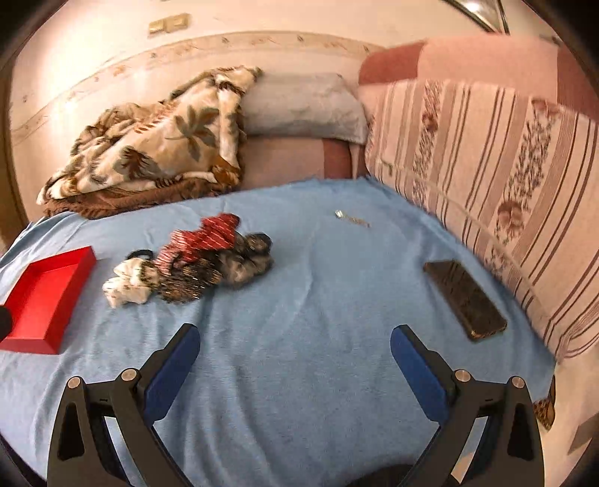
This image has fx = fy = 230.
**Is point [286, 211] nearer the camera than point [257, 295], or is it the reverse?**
Point [257, 295]

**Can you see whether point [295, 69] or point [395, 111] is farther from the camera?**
Point [295, 69]

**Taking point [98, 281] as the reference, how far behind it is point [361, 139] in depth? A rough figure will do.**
Approx. 0.32 m

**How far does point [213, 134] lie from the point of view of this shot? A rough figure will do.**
Approx. 0.51 m

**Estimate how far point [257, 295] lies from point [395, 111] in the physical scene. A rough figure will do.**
Approx. 0.56 m

